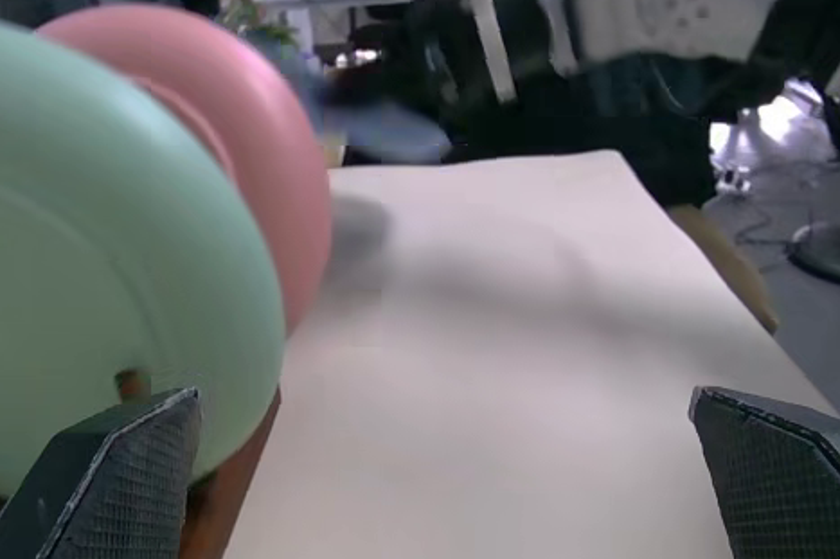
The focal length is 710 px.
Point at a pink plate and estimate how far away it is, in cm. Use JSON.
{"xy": [195, 67], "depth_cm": 29.8}
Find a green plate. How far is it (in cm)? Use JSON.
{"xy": [24, 234], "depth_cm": 20.1}
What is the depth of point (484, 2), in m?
0.370
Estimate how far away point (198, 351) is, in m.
0.222
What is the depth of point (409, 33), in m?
0.397
